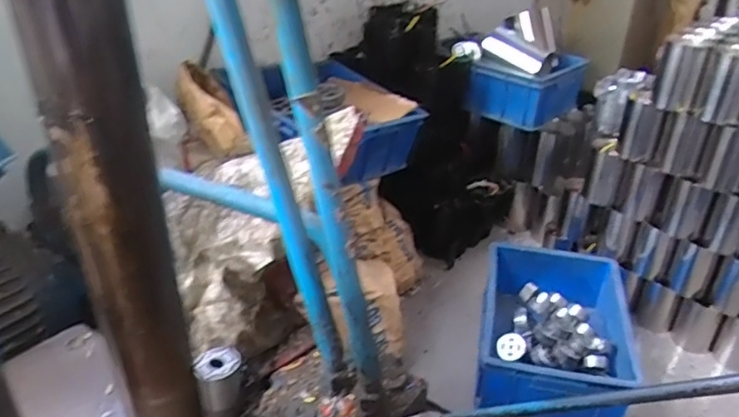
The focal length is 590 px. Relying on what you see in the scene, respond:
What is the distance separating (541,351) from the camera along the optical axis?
43.90 inches

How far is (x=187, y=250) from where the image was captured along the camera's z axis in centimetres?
79.0

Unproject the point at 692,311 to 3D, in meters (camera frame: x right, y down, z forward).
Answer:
(0.730, 0.233, 1.272)

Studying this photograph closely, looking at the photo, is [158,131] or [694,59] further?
[694,59]

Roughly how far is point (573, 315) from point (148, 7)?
1.024m

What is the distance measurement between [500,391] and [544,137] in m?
0.780

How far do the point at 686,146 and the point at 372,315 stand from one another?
73.7 centimetres

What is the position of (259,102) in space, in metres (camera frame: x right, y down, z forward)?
(-0.099, -0.096, 0.558)

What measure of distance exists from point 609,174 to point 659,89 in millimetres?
213

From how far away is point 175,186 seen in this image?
71.9 cm

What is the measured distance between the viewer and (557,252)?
138.0 centimetres

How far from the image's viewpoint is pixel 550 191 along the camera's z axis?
1.589 meters

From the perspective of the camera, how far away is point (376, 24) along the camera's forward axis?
1501 mm

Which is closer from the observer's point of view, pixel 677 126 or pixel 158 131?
pixel 158 131

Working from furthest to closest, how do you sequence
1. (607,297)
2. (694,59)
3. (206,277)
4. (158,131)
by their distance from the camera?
(607,297) → (694,59) → (158,131) → (206,277)

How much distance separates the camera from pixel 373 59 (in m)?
1.485

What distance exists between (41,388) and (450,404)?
742 millimetres

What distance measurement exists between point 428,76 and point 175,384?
114.6cm

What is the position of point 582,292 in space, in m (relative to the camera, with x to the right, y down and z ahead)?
(0.515, 0.203, 1.386)

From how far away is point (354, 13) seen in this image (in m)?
1.569

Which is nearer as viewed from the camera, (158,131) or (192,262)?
(192,262)

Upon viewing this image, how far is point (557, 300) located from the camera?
4.003 ft

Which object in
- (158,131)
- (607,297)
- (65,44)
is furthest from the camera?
(607,297)
